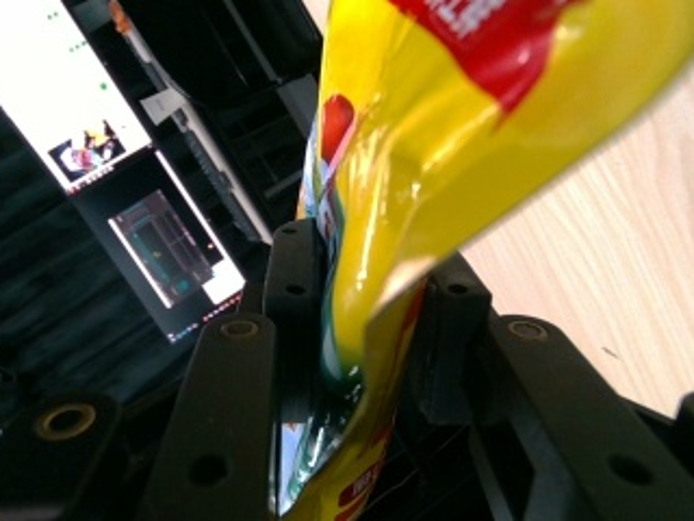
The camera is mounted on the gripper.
Are the camera and the surface at (152, 294) separated by more than 3 metres?

no

How long would a straight line from the surface at (129, 237) to the surface at (74, 98) be (m)?

0.50 metres

Could you check which is nearer to the camera, the surface at (83, 92) or the surface at (345, 448)?

the surface at (345, 448)

Guess how far the surface at (129, 237) is from the lens. [m]

1.65 metres

How far off is the surface at (24, 207) from whoever took this picture (m)?

1.86 metres

Which of the surface at (74, 98) and the surface at (48, 226) is at the greater distance from the camera?

the surface at (48, 226)

Measure the surface at (345, 448) to the surface at (48, 226), straight line. [m]

2.19 metres

Next, the distance between the surface at (152, 294) and the surface at (24, 207). [m]

0.73 metres

